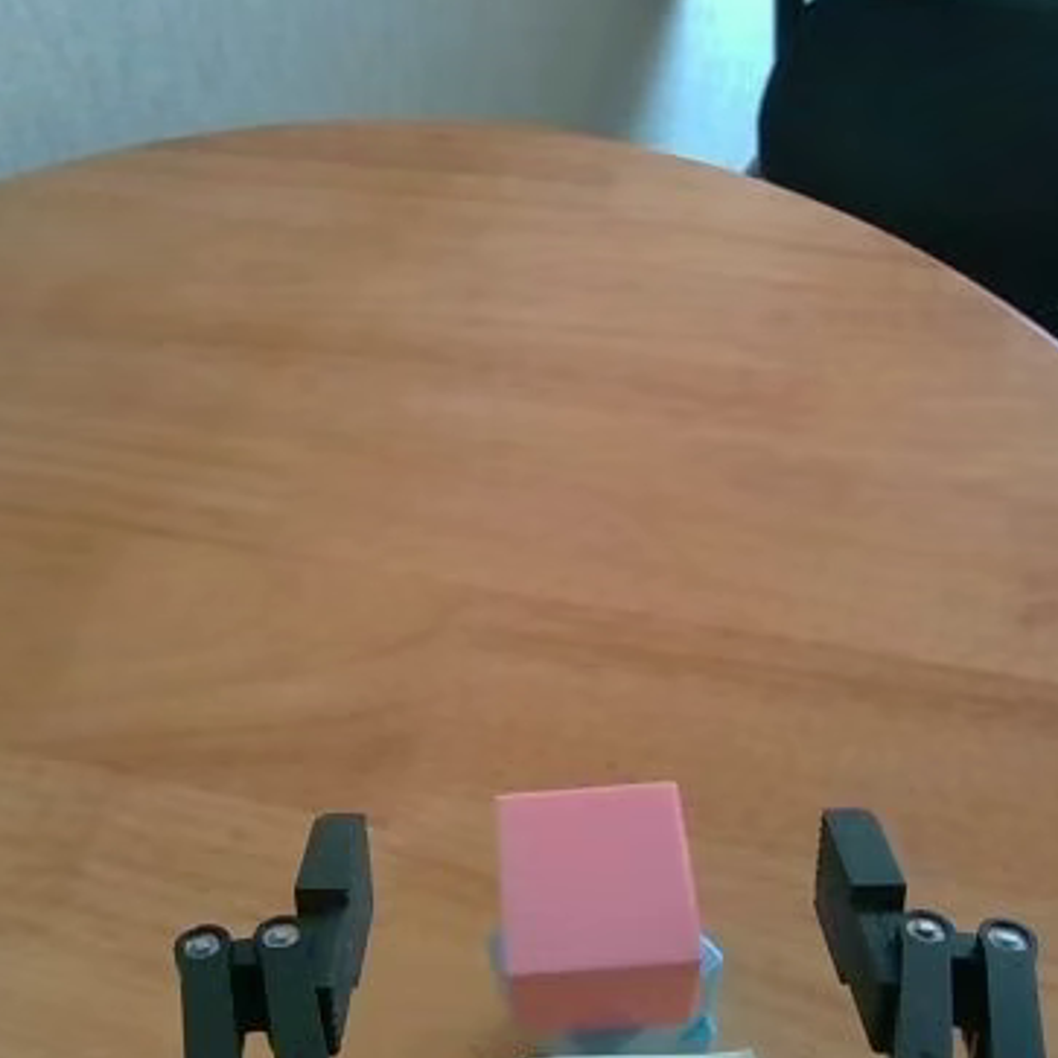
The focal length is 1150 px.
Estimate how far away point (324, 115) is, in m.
0.76
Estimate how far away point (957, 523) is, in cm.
33.3
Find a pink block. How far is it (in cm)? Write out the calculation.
Pixel: (598, 899)
Edges: (590, 791), (608, 1026)
Apparent size = sqrt((608 - 590)^2 + (1026 - 791)^2) = 236 px
Real size ≈ 3.3 cm
Depth = focal length * real size / apparent size = 1150 * 3.3 / 236 = 16.1 cm
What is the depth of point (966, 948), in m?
0.14
